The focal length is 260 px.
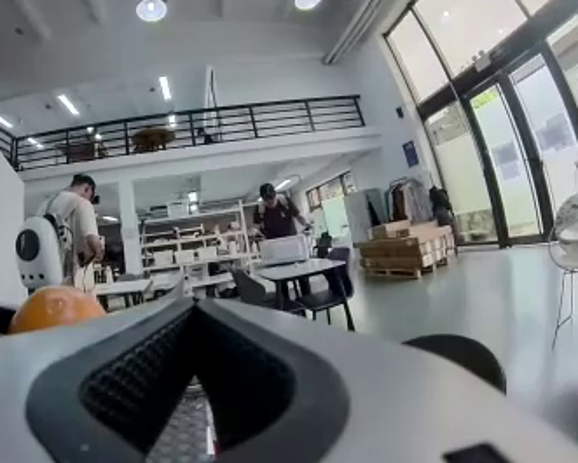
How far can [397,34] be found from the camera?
4.293 metres

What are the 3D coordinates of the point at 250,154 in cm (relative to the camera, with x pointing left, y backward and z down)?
(62.9, -444.7, -131.9)

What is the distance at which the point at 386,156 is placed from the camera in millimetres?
5290

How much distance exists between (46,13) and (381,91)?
276.46 inches

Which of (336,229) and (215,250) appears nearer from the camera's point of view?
(215,250)

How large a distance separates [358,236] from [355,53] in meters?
3.917

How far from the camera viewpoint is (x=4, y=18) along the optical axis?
194.0 cm

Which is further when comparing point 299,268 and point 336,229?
point 336,229

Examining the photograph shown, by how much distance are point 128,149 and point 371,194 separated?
15.872ft

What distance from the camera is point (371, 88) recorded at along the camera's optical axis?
5.076 m

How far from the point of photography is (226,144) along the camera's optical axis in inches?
165.84

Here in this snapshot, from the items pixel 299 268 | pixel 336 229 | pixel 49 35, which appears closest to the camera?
pixel 299 268

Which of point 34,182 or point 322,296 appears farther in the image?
point 34,182

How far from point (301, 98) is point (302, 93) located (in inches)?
16.51

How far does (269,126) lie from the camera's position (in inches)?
195.88

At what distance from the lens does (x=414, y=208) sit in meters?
4.540

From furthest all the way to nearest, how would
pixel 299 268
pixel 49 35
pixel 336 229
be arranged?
pixel 336 229 > pixel 49 35 > pixel 299 268

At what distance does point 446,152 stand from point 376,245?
1982 mm

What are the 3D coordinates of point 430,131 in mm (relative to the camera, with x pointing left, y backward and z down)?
(-2597, -4520, -1608)

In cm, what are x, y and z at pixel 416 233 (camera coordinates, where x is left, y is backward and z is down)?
(-177.4, -380.8, 7.0)

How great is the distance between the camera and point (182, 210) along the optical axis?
14.037ft

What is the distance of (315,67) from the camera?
5314 mm

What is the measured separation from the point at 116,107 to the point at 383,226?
693.2cm
